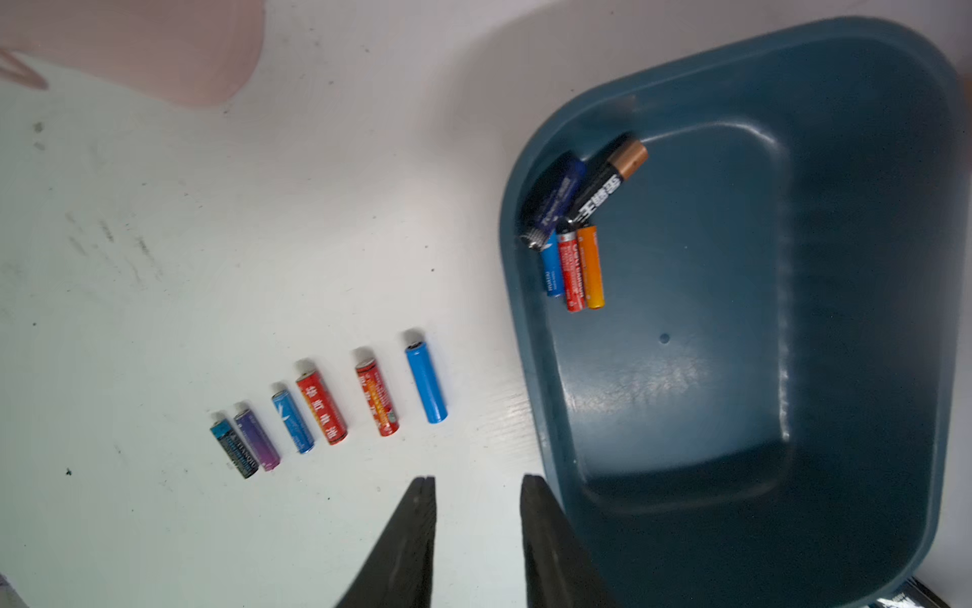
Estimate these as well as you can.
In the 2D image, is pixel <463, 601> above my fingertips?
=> no
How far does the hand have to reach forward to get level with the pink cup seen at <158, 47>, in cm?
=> approximately 11.2 centimetres
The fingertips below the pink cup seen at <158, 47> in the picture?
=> yes
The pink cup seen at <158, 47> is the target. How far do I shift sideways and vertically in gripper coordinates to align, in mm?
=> 138 millimetres left; 113 millimetres up
